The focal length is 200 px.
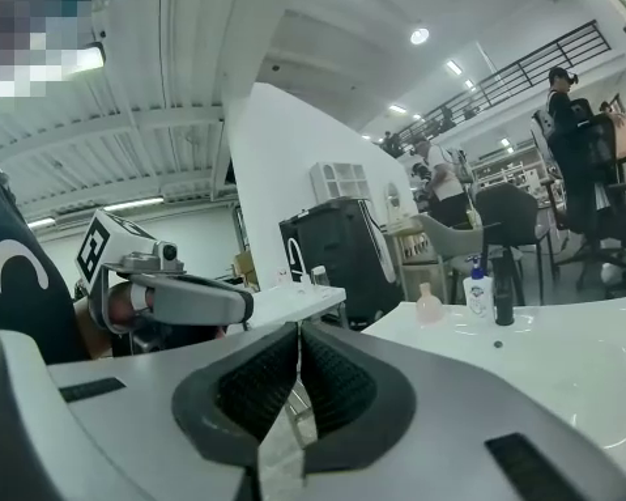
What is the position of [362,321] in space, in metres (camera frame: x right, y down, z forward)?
(0.374, 0.534, 1.458)

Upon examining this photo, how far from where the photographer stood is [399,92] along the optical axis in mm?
5128

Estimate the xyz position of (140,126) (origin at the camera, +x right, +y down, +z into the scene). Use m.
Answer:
(-1.837, -1.276, 1.396)

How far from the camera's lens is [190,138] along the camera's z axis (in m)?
2.199

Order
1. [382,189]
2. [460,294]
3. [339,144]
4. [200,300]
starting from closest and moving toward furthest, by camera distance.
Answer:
[200,300], [460,294], [339,144], [382,189]

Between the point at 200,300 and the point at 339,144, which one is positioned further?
the point at 339,144

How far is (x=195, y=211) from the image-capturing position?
399.0cm

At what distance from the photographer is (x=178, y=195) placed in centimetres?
362.6

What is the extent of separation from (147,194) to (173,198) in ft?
2.101

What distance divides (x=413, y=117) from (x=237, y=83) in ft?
20.114

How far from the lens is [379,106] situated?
5588mm

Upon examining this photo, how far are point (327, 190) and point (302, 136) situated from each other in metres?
1.062

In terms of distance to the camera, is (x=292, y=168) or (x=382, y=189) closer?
(x=292, y=168)

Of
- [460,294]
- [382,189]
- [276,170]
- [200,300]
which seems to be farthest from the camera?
[382,189]

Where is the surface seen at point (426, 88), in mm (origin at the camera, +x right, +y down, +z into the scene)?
(3688, -4902, 4510)

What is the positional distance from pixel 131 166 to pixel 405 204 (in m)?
5.254

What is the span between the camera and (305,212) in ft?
4.916

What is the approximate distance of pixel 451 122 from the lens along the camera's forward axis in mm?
4429

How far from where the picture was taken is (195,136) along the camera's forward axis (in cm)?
220.4

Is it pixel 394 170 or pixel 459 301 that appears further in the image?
pixel 394 170

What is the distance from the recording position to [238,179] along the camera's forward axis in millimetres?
1637

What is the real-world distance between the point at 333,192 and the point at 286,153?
0.931m

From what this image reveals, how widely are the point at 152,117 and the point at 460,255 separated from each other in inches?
116.43
